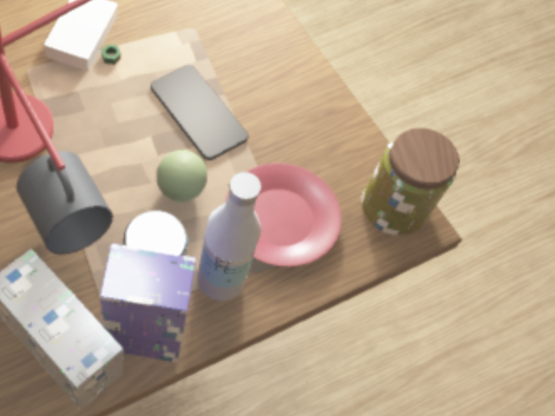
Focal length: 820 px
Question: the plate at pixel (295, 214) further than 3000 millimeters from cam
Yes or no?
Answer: No

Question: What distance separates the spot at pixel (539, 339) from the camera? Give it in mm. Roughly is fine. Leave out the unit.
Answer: 1828

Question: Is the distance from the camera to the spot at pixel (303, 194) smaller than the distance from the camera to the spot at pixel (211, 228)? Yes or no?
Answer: No

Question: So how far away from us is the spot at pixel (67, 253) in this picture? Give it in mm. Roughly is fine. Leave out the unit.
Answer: 966

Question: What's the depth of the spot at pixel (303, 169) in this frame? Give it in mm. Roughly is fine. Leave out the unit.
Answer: 1107

